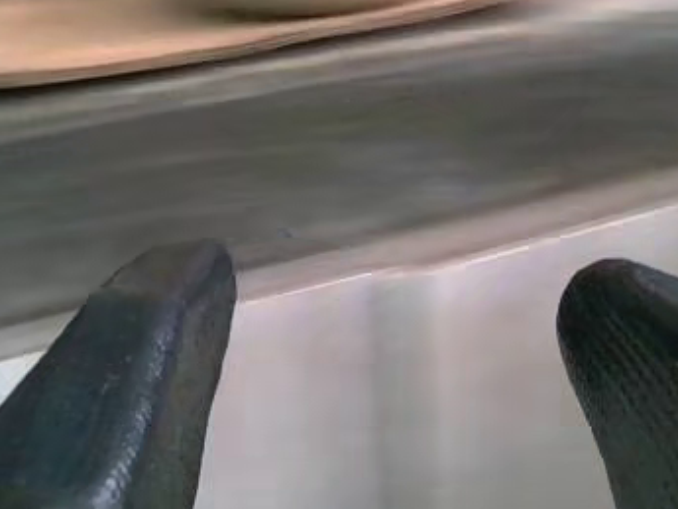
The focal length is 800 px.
In terms of distance to the camera, between point <42, 293> and point <574, 177> the larger belongs to point <574, 177>.
In terms of distance to the camera, between point <608, 34> and point <146, 116> the larger belongs to point <608, 34>.
The camera sees point <498, 99> at a depth of 32.6 centimetres.
In the real scene, point <146, 116> and point <498, 99> are separated by 14.2 centimetres, point to point.
From the lens, point <197, 169> is about 29.4 centimetres away.
Taking depth into account, point <608, 34> and point <42, 293> are 24.8 centimetres apart.
Seen from the camera, point <641, 34> lies at a depth of 33.2 centimetres.
